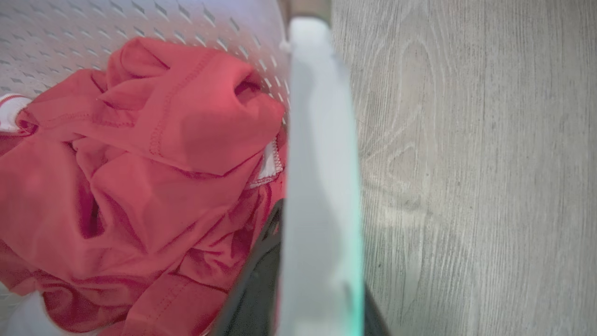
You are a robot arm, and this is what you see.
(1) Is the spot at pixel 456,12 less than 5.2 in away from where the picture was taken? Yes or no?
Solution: No
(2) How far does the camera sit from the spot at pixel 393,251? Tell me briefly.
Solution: From the viewpoint of this photo, the spot at pixel 393,251 is 21.6 cm away.
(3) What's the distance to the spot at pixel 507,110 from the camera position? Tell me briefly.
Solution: Looking through the camera, the spot at pixel 507,110 is about 22.3 cm away.
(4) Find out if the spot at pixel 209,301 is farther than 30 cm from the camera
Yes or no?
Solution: No
